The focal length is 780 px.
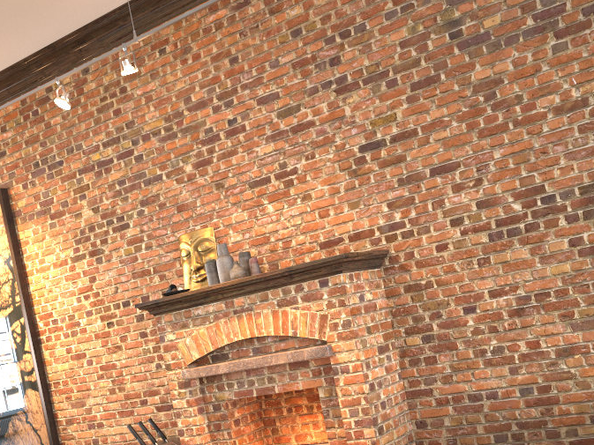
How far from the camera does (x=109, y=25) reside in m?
7.11

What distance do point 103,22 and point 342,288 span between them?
341cm

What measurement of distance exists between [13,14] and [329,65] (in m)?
2.67

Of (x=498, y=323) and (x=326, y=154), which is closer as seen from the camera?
(x=498, y=323)

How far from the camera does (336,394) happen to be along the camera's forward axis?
5.46m

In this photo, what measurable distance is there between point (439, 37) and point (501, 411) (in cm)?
260

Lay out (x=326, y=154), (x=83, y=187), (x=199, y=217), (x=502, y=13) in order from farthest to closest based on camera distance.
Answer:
(x=83, y=187)
(x=199, y=217)
(x=326, y=154)
(x=502, y=13)

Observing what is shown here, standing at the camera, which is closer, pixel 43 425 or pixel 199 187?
pixel 199 187

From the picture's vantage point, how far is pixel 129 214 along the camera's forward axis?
23.6 ft

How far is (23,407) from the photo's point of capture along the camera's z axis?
26.4ft

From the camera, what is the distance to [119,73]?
722cm

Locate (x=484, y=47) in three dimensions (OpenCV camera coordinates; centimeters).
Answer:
(124, -116, 532)

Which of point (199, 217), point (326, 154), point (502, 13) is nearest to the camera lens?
point (502, 13)

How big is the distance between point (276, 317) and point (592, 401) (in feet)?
7.35

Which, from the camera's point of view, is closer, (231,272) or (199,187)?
(231,272)

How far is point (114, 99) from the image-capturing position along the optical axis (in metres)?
7.26

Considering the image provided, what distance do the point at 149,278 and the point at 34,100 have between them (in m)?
2.19

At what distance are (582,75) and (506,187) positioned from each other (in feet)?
2.72

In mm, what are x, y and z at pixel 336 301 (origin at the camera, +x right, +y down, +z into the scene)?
(272, 544, 5340)

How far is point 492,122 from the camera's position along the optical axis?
17.3 feet

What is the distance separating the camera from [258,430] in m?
6.27

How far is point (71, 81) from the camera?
24.8 feet

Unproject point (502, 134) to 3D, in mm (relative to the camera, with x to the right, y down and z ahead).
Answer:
(1366, -582, 5243)
